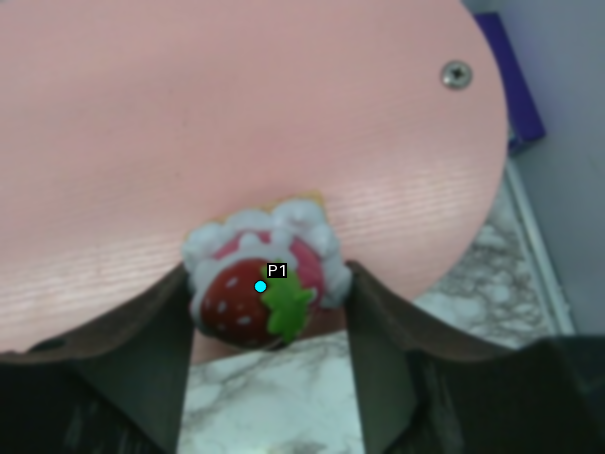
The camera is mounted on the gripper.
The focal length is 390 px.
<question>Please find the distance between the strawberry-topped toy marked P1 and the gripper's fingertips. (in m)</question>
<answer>0.049 metres.</answer>
